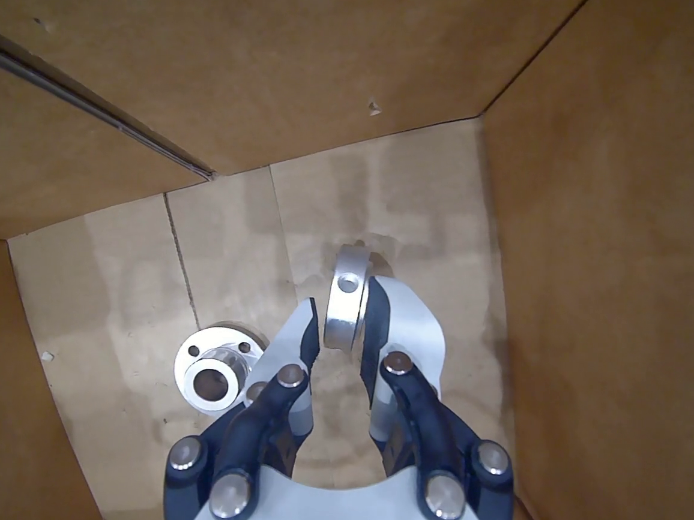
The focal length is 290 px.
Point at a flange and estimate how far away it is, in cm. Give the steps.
Location: (214, 377)
Edges: (190, 404), (234, 326)
Apparent span = √((234 - 190)² + (404 - 326)²) = 90 px
Real span ≈ 4.9 cm
Distance from the camera = focal length · real span / apparent span = 290 · 4.9 / 90 = 15.8 cm
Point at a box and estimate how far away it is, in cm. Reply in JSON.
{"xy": [604, 268], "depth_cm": 9.4}
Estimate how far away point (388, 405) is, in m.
0.084
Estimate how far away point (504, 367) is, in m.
0.172
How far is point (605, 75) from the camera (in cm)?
7.7
